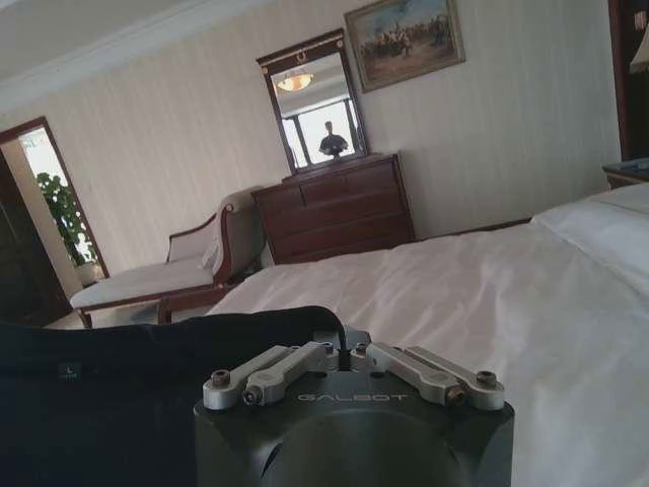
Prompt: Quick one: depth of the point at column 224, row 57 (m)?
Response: Around 3.275 metres.

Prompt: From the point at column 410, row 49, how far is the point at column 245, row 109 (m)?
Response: Around 1.400 metres, point to point.

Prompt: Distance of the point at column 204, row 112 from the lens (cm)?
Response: I'd estimate 344.9 centimetres.

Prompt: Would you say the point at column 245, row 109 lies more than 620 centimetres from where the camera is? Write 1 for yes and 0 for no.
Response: 0

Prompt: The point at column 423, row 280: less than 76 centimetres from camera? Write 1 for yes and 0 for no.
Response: 0

